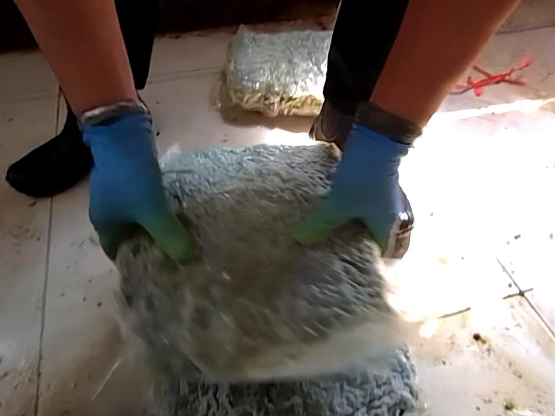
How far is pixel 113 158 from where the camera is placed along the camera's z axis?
301 millimetres

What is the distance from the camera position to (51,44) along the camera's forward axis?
281 millimetres

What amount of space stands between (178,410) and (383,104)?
13.59 inches

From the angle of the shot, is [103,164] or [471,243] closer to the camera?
[103,164]

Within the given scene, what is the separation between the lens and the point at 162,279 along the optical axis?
29.6cm

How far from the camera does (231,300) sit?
0.277 metres

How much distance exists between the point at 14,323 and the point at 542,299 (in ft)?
2.218

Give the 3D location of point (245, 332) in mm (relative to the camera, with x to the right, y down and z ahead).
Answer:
(-23, 88, 266)

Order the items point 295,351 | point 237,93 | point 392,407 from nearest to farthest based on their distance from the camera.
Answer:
point 295,351
point 392,407
point 237,93

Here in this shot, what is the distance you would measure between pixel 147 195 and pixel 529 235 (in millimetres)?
548

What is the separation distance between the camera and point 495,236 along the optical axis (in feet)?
1.850

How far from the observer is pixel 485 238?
559 mm

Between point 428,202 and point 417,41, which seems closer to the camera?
point 417,41

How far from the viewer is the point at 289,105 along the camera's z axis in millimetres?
676

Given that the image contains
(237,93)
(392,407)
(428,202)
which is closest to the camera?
(392,407)

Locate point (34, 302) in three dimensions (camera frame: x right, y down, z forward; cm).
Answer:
(-30.4, 11.8, 47.2)

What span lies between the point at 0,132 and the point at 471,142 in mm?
878

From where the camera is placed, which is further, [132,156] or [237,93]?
[237,93]

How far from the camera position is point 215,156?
0.436m

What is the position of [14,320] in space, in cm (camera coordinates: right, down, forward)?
(-31.9, 13.6, 45.7)

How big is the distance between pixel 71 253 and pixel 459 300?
52.4 cm

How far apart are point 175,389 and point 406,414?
0.227 metres

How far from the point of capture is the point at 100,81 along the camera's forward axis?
0.297 meters
